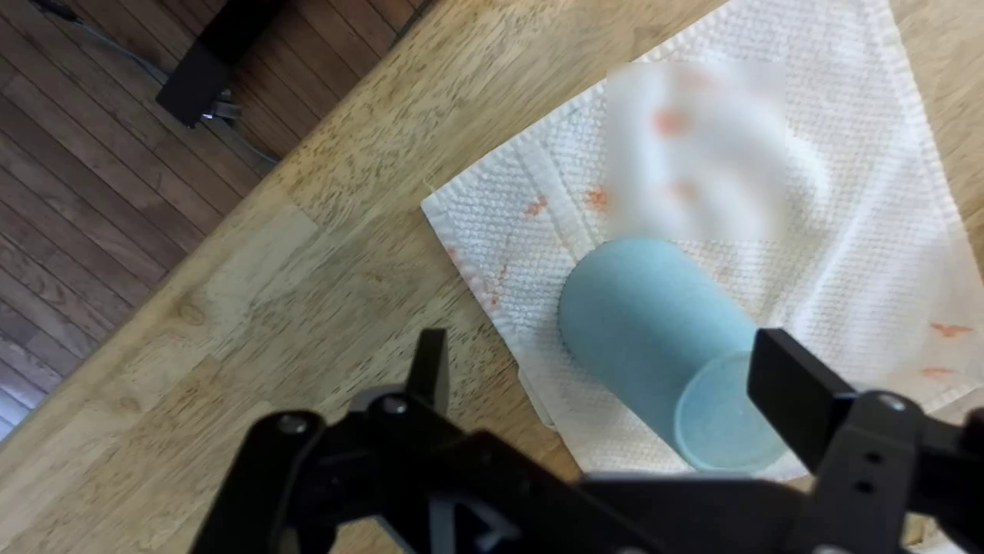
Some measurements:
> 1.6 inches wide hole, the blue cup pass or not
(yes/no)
No.
